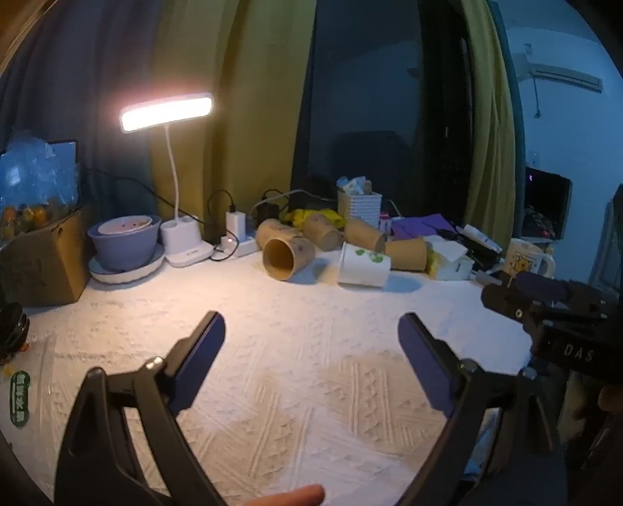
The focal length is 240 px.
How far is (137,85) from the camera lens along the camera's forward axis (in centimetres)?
28.6

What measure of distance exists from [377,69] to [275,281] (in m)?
0.885

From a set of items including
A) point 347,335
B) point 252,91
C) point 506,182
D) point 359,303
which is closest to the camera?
point 347,335

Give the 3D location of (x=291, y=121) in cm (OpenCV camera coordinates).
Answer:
(-4.4, -31.4, 51.2)

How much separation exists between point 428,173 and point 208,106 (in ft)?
3.689

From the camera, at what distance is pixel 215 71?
36.7 centimetres

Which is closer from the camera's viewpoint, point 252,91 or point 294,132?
point 252,91

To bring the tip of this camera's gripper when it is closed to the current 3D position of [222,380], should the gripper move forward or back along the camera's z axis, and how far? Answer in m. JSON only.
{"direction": "forward", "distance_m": 0.072}

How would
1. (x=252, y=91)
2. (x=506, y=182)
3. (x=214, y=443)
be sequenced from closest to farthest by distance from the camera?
(x=214, y=443) < (x=252, y=91) < (x=506, y=182)

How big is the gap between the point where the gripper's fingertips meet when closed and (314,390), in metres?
0.123

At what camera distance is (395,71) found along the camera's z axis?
76.6 cm

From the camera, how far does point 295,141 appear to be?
54.7cm

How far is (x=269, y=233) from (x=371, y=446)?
1.375 feet

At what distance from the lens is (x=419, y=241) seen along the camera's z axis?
1.396 ft

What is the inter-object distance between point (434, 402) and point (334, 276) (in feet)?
1.190

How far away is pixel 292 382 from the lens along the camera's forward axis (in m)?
0.212

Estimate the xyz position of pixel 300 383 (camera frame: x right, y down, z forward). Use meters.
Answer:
(-0.009, 0.130, 0.210)

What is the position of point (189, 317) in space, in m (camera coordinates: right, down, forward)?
(-0.164, 0.089, 0.288)

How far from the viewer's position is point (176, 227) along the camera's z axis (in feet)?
1.427

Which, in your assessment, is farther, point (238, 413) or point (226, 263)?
point (226, 263)

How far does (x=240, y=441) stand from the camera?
0.466 feet

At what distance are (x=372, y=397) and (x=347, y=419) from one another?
1.45 inches

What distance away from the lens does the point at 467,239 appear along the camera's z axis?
21.09 inches

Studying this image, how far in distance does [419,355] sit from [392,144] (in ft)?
3.270

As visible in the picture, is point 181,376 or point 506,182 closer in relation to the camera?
point 181,376

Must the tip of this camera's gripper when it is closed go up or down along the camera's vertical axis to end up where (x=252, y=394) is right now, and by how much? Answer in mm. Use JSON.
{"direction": "down", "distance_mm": 100}

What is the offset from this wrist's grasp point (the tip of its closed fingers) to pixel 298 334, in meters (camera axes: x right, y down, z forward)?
(-0.014, 0.067, 0.152)
